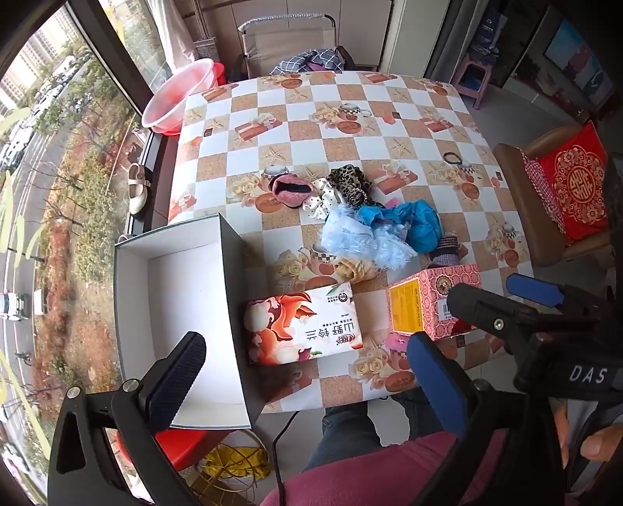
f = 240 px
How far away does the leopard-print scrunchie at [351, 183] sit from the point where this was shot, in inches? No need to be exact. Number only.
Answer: 15
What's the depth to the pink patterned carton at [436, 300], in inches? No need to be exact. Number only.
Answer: 9
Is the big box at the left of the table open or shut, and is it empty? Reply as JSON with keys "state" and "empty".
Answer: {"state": "open", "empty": true}
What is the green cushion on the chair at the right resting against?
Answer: The cushion on that chair is red, not green, and it rests against the chair's back.
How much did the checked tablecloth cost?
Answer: I can't tell from the photo what the tablecloth cost.
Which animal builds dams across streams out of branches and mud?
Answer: The beaver
